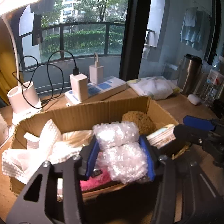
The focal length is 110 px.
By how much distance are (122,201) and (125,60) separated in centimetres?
47.4

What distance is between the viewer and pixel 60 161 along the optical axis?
116mm

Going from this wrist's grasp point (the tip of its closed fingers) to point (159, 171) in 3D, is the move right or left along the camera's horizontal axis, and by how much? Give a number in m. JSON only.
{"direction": "right", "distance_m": 0.028}

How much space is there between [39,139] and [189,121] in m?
0.26

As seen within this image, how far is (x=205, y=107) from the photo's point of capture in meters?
0.31

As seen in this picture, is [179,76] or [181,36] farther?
[181,36]

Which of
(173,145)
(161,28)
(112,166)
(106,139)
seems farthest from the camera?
(161,28)

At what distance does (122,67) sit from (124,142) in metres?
0.43

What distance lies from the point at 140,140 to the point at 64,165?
7.9 cm

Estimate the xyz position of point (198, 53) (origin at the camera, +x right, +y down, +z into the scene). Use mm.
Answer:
(1283, -875, 986)

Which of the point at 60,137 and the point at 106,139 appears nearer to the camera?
the point at 106,139

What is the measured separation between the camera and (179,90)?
0.34 metres

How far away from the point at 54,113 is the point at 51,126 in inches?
0.90

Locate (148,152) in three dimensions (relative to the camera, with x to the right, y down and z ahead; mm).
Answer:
(32, 36, 83)

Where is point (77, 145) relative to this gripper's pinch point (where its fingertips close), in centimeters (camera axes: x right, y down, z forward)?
(-5.4, 1.2, 0.0)

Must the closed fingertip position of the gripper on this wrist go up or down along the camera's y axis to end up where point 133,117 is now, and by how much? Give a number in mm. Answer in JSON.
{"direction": "up", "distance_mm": 25}

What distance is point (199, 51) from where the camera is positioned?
94.9 cm

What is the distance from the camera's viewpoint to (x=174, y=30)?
1.20 meters

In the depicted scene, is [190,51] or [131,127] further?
[190,51]

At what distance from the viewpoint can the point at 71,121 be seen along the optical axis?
174 millimetres

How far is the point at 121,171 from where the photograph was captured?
0.08m

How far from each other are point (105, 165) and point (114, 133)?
1.33 inches

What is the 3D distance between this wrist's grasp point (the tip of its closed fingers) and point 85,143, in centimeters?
4.7

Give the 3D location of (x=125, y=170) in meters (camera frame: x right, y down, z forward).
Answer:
(0.010, 0.050, 0.080)

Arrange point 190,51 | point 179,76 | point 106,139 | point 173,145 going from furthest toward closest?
point 190,51 > point 179,76 > point 173,145 > point 106,139

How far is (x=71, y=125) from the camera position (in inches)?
6.99

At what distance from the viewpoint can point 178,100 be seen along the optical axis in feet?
1.08
